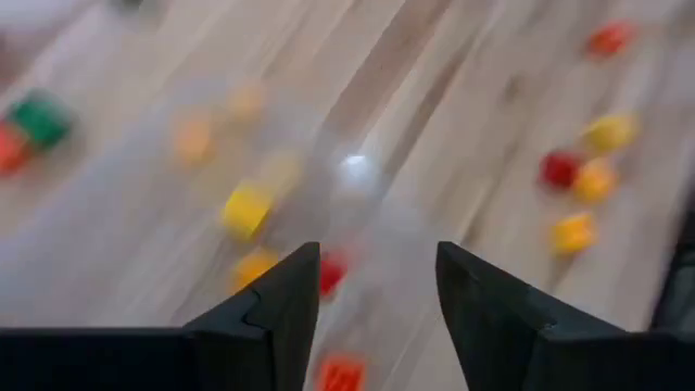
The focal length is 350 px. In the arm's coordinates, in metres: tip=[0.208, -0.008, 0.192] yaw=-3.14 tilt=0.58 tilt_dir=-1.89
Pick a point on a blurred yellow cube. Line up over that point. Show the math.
Blurred yellow cube: at (247, 209)
Where the gripper would land: (314, 265)
Error right in the picture ≈ -0.057 m
Error up in the picture ≈ 0.045 m
Picture right, in the arm's axes = (cos(yaw), sin(yaw)) = (cos(-3.14), sin(-3.14)) = (-1.000, -0.002)
Picture up, in the arm's axes = (-sin(yaw), cos(yaw)) = (0.002, -1.000)
Move = error right * picture right + error up * picture up = -0.057 * (-1.000, -0.002) + 0.045 * (0.002, -1.000) = (0.057, -0.045) m
New position = tip + move = (0.208, -0.008) + (0.057, -0.045) = (0.265, -0.053) m
Distance to move = sqrt(0.057^2 + (-0.045)^2) = 0.073 m
Already lined up (within 0.02 m)? 0.073 >= 0.02, so no
